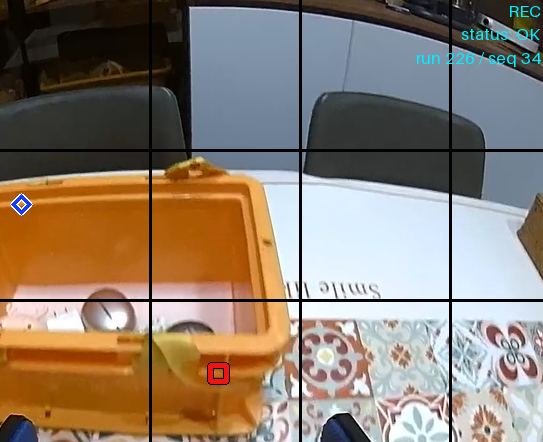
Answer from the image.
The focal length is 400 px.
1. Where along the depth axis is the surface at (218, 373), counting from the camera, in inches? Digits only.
9.5
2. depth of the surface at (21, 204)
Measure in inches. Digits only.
13.3
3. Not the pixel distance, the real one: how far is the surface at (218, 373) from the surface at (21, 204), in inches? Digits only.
10.2
